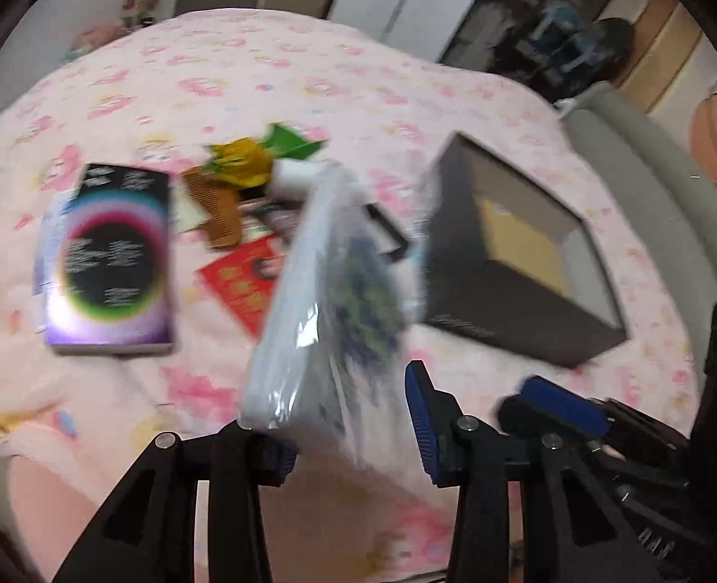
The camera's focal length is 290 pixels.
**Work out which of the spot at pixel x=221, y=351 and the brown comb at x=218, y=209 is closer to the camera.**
The spot at pixel x=221, y=351

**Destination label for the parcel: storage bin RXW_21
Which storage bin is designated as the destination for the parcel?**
Storage bin RXW_21

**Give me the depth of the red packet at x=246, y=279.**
234 mm

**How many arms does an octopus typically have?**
Eight arms

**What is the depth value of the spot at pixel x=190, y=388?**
172 mm

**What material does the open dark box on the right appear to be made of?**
It appears to be made of cardboard.

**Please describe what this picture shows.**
The picture shows a black gripper above a pink-patterned cloth on which an open dark box, a colorful book-like box, a red item and various small objects are laid out.

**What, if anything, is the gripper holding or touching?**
The gripper appears to be holding a whitish package with a shiny, clear plastic covering.

